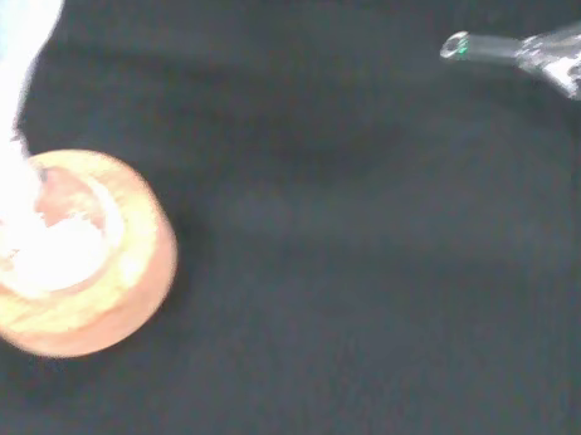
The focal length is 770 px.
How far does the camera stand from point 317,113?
0.353 metres

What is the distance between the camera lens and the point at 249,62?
1.208 feet

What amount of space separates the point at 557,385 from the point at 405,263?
0.247 ft

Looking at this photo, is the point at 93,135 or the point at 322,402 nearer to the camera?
the point at 322,402

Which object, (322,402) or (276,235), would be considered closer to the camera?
(322,402)

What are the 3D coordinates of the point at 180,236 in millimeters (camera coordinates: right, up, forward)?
(-47, -8, 331)

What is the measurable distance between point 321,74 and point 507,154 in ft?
0.310

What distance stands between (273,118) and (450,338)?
0.128 meters

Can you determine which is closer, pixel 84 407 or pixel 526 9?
pixel 84 407

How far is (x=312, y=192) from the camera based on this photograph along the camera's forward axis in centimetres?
33.6

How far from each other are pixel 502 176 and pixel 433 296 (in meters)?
0.065

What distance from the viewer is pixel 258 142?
348 mm

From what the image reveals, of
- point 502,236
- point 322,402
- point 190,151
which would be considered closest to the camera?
point 322,402

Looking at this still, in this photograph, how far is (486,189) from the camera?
1.087 ft

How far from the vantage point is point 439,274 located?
1.036ft

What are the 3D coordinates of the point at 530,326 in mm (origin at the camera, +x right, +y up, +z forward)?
(95, -43, 304)

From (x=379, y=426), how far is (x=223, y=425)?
0.059 m

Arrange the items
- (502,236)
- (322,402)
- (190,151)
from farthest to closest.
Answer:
(190,151) > (502,236) > (322,402)

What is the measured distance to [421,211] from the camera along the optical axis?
1.078ft

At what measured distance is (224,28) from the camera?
37.8cm

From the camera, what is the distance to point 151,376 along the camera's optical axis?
30.6cm

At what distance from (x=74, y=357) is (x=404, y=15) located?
0.219m

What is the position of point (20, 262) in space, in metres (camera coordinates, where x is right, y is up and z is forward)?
(-0.099, -0.016, 0.293)
